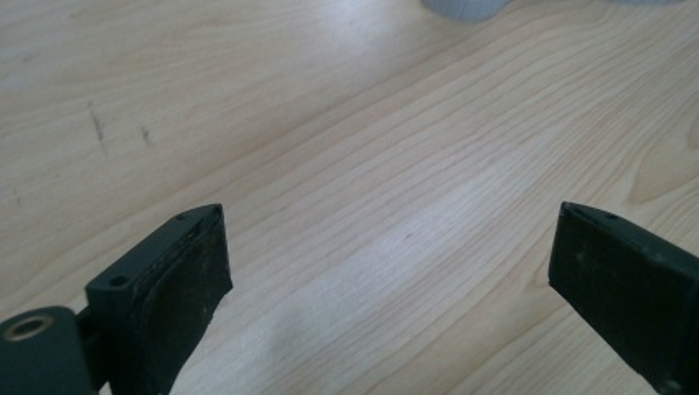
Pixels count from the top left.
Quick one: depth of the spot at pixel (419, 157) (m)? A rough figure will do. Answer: About 0.18 m.
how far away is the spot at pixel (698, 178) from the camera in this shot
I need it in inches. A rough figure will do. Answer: About 7 in.
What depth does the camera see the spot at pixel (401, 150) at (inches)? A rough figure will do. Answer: About 7 in.
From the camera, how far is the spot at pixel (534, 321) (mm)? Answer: About 146 mm.
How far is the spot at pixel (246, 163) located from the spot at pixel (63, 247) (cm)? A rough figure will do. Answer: About 9 cm.
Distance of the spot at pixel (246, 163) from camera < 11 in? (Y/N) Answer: Y.
